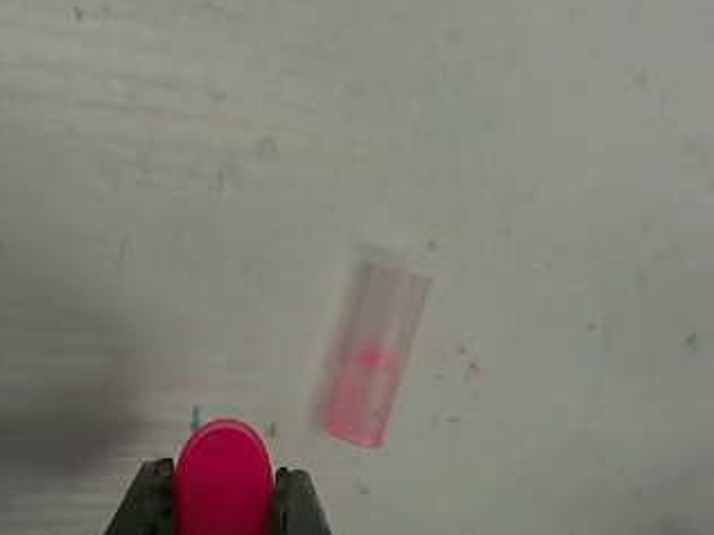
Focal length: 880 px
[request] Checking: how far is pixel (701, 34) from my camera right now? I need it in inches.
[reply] I'd say 9.5 inches.
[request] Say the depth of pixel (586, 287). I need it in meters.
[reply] Its depth is about 0.233 meters.
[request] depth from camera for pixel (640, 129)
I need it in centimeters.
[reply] 23.5 centimeters or so.
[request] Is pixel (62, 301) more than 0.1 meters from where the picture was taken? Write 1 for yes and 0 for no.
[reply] 1
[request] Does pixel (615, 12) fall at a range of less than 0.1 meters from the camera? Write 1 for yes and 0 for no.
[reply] 0
